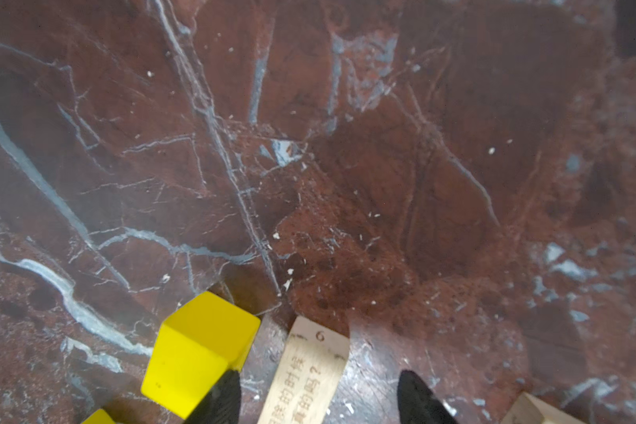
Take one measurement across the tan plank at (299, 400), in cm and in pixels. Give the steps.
Physical size ≈ 2.5 cm
Edges: (269, 389), (327, 410)
Apparent size = √((327 - 269)² + (410 - 389)²) = 62 px
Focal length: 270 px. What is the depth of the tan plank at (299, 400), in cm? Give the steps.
Depth = focal length · physical size / apparent size = 270 · 2.5 / 62 = 10.9 cm
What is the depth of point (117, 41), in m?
0.113
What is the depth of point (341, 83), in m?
0.102
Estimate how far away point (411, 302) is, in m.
0.111
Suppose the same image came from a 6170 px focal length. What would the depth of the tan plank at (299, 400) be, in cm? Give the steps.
Depth = focal length · physical size / apparent size = 6170 · 2.5 / 62 = 248.8 cm
